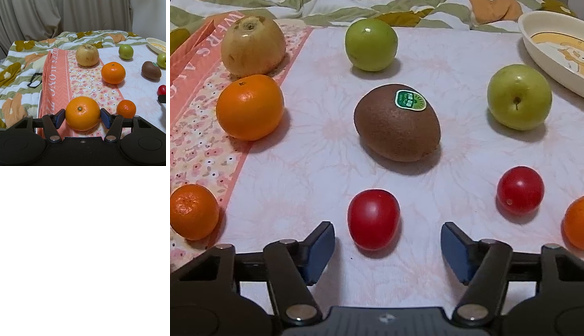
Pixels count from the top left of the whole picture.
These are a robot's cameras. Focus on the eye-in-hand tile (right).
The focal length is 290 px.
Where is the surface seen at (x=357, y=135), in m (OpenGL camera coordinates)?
(-0.016, 0.025, -0.226)

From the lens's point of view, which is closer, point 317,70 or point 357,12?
point 317,70

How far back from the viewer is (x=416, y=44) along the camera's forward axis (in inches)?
12.35

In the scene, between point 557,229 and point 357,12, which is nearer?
point 557,229

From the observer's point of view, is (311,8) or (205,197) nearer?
(205,197)

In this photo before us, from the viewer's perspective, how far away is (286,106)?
0.254 m

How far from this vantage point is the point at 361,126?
0.646 feet

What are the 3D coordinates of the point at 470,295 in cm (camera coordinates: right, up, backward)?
(2.3, -3.2, -6.5)

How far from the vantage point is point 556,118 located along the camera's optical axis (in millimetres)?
231

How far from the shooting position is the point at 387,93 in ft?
0.628

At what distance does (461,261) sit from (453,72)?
8.56 inches

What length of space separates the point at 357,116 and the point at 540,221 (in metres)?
0.145

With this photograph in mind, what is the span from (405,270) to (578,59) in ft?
1.102

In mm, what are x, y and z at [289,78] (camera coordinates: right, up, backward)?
(-90, 92, -282)

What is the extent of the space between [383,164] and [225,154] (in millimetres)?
132

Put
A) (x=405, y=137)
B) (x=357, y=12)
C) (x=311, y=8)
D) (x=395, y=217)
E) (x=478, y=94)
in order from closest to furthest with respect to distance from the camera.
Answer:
(x=395, y=217), (x=405, y=137), (x=478, y=94), (x=357, y=12), (x=311, y=8)

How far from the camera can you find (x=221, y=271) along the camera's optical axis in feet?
0.236

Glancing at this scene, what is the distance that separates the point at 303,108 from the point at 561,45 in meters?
0.337

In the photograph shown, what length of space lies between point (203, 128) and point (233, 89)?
69 millimetres

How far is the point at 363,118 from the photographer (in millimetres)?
195

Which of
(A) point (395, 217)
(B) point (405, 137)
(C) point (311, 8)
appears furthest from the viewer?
(C) point (311, 8)

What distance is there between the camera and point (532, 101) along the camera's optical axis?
0.627 ft

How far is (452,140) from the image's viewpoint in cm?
21.8
